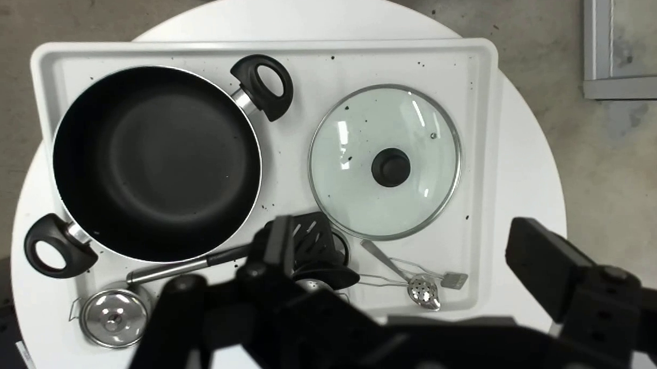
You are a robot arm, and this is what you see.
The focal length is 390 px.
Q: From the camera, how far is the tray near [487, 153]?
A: ~651 millimetres.
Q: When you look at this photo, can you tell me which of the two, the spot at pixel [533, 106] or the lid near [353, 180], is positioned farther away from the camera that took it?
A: The spot at pixel [533, 106].
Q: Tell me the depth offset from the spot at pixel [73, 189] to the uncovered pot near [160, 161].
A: ~81 millimetres.
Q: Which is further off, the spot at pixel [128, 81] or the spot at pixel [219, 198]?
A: The spot at pixel [219, 198].
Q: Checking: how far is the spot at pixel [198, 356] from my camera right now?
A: ~84 millimetres.
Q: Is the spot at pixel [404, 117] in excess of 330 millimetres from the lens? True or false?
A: True.
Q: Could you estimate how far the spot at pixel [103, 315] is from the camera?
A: ~579 millimetres.
